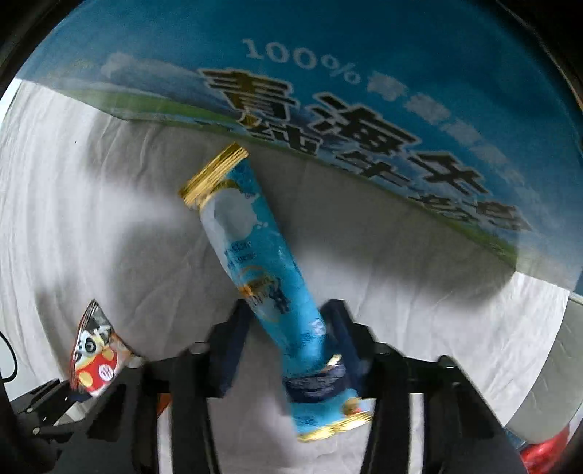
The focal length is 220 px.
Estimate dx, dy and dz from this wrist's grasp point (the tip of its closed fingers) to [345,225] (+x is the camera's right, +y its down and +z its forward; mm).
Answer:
(31, -49, 0)

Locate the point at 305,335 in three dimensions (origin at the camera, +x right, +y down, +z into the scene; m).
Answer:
(0.007, 0.043, 0.103)

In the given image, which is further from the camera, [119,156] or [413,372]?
[119,156]

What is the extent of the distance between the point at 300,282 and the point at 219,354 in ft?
0.167

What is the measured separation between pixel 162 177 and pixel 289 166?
0.085 m

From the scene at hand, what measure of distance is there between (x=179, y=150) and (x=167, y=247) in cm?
6.4

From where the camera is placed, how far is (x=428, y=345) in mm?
133

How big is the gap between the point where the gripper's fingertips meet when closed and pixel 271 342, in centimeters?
2.6

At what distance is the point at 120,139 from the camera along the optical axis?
12.3 centimetres

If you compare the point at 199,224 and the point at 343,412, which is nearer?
the point at 343,412

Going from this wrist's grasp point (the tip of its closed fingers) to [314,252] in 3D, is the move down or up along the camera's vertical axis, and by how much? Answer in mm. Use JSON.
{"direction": "up", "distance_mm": 33}

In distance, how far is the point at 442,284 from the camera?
0.132 metres

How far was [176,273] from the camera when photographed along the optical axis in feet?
0.424

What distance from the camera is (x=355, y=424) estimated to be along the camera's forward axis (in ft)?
0.309

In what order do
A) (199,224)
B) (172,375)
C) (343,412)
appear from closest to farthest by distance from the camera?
(172,375)
(343,412)
(199,224)

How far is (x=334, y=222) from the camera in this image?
129mm

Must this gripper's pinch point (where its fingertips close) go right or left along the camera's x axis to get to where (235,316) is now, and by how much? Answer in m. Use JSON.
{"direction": "left", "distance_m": 0.028}

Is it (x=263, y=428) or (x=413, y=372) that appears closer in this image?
(x=413, y=372)

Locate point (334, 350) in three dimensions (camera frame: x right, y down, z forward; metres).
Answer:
(0.022, 0.052, 0.103)

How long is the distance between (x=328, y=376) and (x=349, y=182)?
0.109 meters

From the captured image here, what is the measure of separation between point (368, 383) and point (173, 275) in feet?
0.410

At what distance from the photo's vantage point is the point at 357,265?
0.131 meters

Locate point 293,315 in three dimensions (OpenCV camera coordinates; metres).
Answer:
(0.001, 0.032, 0.103)

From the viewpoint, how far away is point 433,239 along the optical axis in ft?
0.428

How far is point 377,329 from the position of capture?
13.2 centimetres

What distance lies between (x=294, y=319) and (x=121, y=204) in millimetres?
143

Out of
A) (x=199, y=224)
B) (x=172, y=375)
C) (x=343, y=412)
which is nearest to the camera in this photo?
(x=172, y=375)
